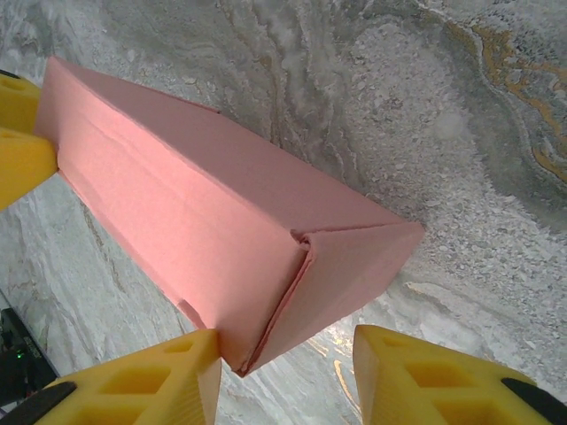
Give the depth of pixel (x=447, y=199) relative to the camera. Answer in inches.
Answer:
6.0 in
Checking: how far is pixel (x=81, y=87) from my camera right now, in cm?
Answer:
13.0 cm
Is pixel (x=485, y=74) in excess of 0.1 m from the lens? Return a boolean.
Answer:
true
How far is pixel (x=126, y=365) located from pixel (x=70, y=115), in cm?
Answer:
10.8 cm
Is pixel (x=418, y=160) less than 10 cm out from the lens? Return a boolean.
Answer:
false
